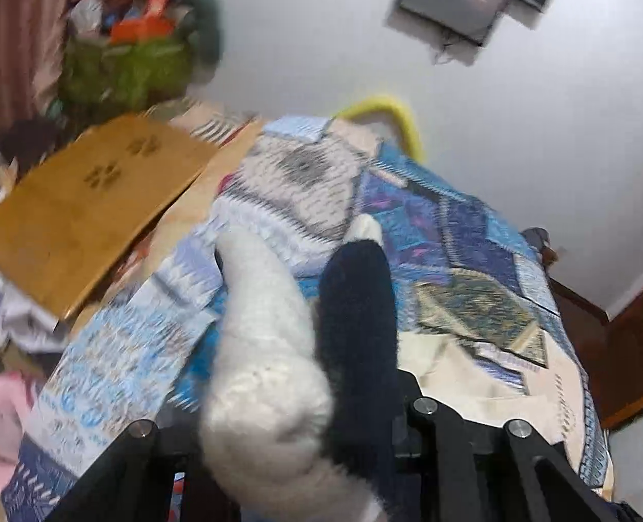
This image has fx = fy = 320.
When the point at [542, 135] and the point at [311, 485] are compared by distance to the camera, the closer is the point at [311, 485].
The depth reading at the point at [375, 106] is 126.7 cm.
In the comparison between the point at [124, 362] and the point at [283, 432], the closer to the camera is the point at [283, 432].
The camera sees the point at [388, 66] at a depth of 115.8 cm.
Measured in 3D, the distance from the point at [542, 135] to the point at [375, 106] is 82.6 cm.
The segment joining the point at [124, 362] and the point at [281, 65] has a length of 141.0 cm.
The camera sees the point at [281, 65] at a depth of 124.3 cm.
